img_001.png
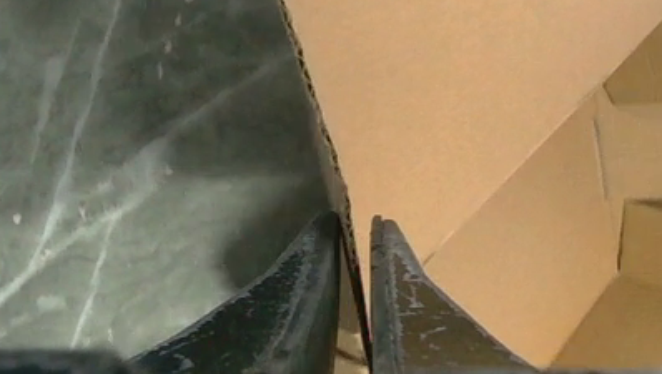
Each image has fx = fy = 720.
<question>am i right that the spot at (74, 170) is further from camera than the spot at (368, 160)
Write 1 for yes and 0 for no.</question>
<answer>1</answer>
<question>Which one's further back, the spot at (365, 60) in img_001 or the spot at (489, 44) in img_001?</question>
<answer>spot at (489, 44) in img_001</answer>
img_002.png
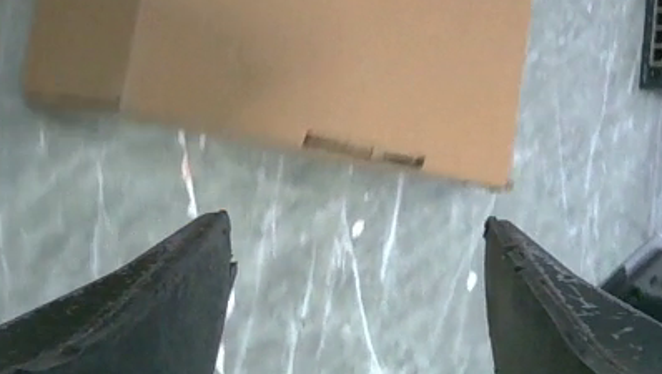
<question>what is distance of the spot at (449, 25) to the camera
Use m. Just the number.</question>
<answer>0.263</answer>
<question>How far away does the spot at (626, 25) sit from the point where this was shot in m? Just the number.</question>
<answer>0.534</answer>
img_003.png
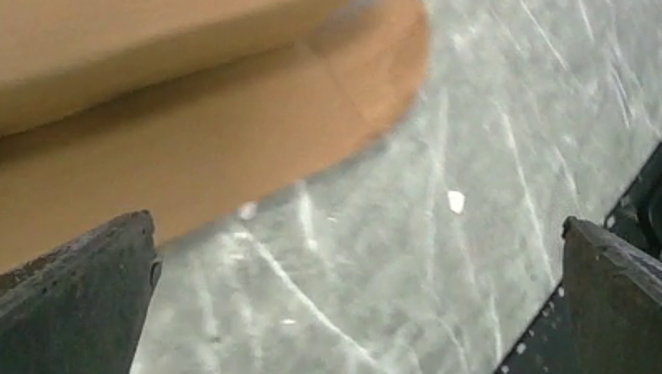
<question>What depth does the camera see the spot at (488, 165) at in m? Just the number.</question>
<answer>0.354</answer>
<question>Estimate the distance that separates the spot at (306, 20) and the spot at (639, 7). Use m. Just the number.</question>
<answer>0.274</answer>
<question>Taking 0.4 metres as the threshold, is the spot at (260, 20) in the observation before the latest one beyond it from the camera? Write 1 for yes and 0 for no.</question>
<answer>0</answer>
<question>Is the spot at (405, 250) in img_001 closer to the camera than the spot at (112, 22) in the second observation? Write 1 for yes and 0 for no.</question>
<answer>1</answer>
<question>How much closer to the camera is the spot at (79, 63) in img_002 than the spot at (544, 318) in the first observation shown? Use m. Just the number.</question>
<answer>0.226</answer>
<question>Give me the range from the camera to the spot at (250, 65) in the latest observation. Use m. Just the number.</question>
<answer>0.286</answer>
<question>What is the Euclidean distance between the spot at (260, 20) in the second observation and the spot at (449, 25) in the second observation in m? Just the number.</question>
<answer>0.091</answer>
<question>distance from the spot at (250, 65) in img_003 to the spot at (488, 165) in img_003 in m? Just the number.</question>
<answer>0.135</answer>
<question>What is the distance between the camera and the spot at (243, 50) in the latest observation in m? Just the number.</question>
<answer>0.268</answer>
